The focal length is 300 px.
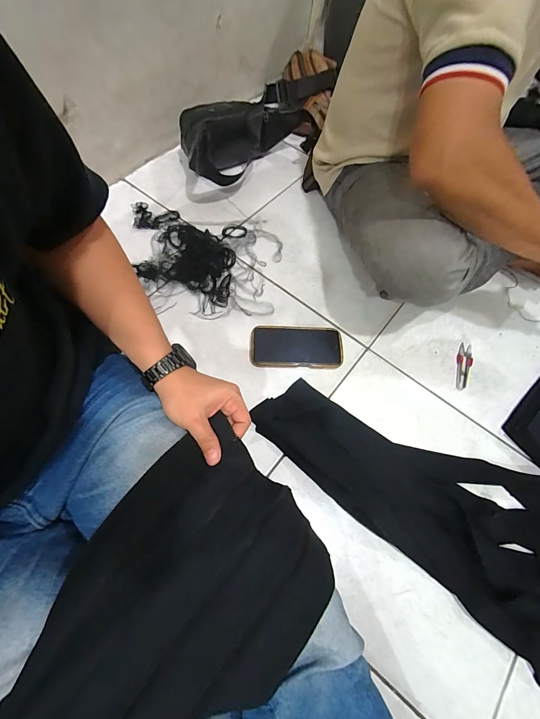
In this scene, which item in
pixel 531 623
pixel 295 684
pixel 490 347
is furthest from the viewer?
pixel 490 347

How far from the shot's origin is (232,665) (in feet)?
0.829

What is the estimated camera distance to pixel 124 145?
0.695 m

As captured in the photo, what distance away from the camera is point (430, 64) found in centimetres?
33.7

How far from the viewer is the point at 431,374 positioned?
0.568 metres

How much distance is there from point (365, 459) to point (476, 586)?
21.6 centimetres

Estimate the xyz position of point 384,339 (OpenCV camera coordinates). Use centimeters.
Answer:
(22.1, -3.7, 59.2)

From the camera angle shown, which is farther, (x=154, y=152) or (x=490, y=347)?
(x=154, y=152)

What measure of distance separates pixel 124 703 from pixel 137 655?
0.042m

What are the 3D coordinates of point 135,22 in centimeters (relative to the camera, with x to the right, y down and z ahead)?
(-25.8, -64.4, 59.2)

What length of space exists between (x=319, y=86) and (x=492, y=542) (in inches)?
40.02

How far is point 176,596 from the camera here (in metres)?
0.258

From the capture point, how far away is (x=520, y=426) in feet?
1.740

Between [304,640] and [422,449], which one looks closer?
[304,640]

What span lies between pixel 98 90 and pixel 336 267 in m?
0.582

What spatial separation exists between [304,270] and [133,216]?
39.9 centimetres

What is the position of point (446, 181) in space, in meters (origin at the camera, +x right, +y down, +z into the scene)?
(0.205, -0.207, 0.360)

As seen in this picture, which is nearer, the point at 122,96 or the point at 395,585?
the point at 395,585

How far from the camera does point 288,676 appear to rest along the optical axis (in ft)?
0.817

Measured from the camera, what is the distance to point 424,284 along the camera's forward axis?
16.19 inches

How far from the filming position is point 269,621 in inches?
10.10

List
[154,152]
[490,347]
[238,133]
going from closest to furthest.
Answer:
[490,347] < [238,133] < [154,152]

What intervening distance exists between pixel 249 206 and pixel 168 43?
37.3 cm
